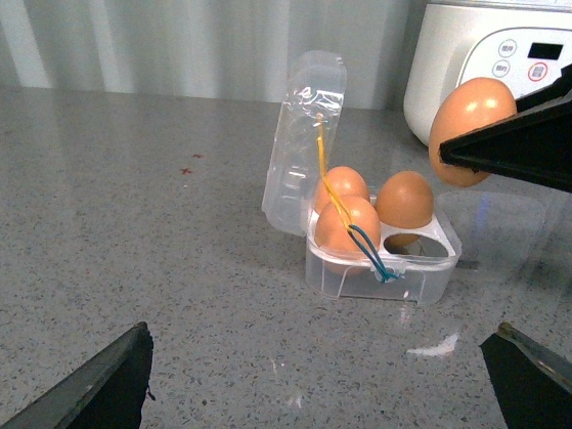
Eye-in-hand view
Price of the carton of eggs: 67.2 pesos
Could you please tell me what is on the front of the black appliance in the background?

The appliance is white, not black.

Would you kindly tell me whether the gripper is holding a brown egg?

Yes, it is.

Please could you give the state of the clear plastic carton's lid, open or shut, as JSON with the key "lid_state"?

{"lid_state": "open"}

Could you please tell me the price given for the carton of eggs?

67.2 pesos

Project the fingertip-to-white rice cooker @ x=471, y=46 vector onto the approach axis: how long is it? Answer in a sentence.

Along the tool axis, the white rice cooker @ x=471, y=46 sits beyond the tool tip by 39.3cm.

